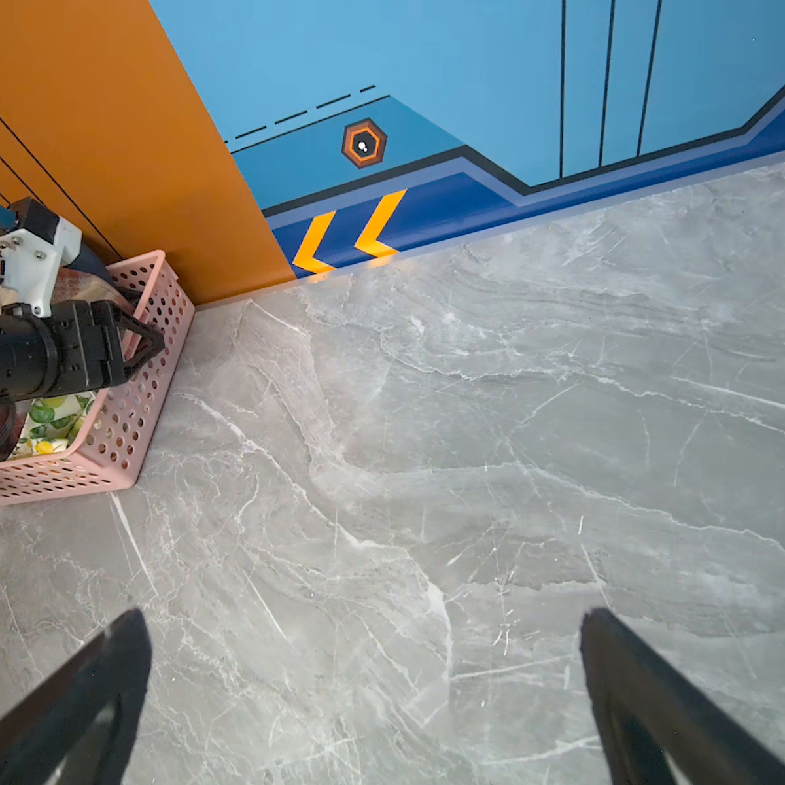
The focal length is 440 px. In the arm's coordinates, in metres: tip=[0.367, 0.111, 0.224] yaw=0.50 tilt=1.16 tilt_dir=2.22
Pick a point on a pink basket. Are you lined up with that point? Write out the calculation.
Pink basket: pixel (101, 462)
Where the gripper would land if it went straight down: (482, 707)
Gap right in the picture: about -0.300 m
Gap up in the picture: about 0.174 m
Picture right, in the arm's axes = (cos(yaw), sin(yaw)) = (cos(0.50), sin(0.50)) = (0.878, 0.479)
Picture up, in the arm's axes = (-sin(yaw), cos(yaw)) = (-0.479, 0.878)
Move = gap right * picture right + gap up * picture up = -0.300 * (0.878, 0.479) + 0.174 * (-0.479, 0.878) = (-0.347, 0.009) m
Goal = tip + move = (0.367, 0.111) + (-0.347, 0.009) = (0.020, 0.120) m
Length of the move = sqrt((-0.347)^2 + 0.009^2) = 0.347 m
Lined up (within 0.02 m)? 0.347 >= 0.02, so no
